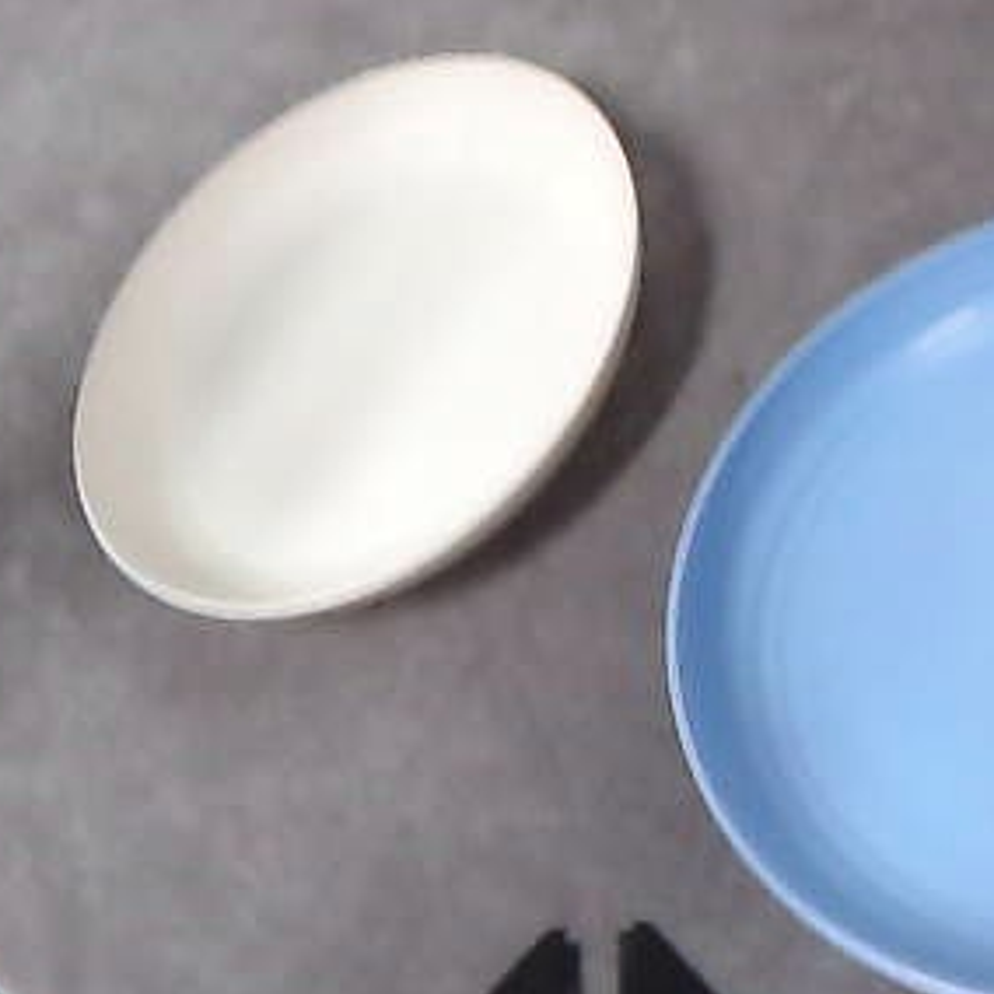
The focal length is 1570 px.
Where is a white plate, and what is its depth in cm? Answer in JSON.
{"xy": [358, 327], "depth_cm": 50.7}
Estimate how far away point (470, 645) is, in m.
0.435
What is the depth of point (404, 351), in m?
0.489
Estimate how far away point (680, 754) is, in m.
0.391
